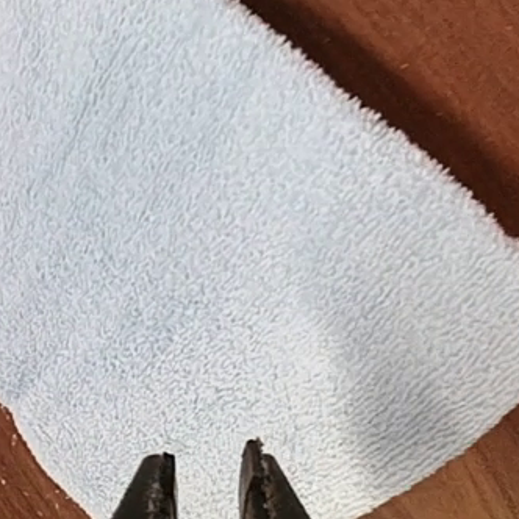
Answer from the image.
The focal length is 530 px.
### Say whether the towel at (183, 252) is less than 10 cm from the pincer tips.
Yep

